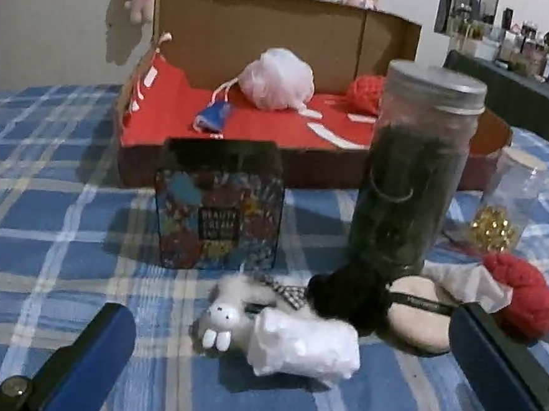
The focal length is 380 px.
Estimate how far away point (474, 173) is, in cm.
33.6
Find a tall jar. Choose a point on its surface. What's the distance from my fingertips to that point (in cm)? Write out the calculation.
Where the fingertips would meet: pixel (288, 296), depth ≈ 13.1 cm
Tall jar: pixel (433, 107), depth ≈ 17.3 cm
Ahead = object depth - fingertip depth = 17.3 - 13.1 = 4.2 cm
Right of the fingertips ≈ 7.0 cm
Down from the fingertips ≈ -7.9 cm
Distance = √(ahead² + right² + down²) = √(4.2² + 7.0² + (-7.9)²) = 11.4 cm
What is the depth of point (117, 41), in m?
1.193
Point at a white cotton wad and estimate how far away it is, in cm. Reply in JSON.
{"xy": [288, 342], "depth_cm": 14.6}
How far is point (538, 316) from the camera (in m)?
0.181
